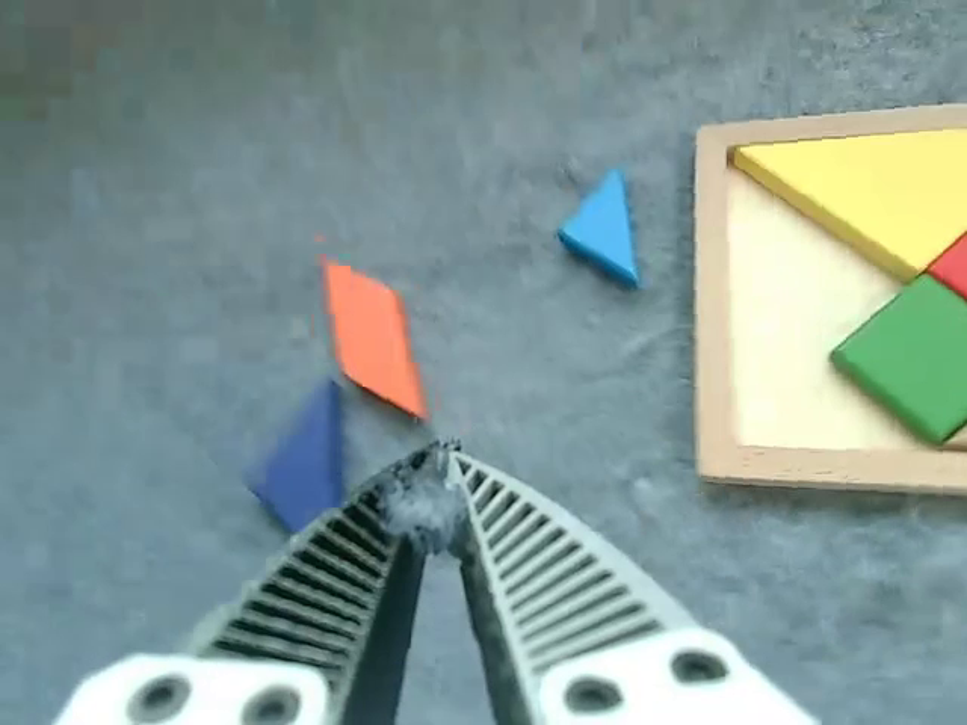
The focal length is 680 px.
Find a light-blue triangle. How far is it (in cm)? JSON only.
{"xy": [596, 233], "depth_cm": 23.0}
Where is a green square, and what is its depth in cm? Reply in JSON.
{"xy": [904, 358], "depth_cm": 18.5}
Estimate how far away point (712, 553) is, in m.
0.19
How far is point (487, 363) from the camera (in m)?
0.24
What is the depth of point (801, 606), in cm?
18.1
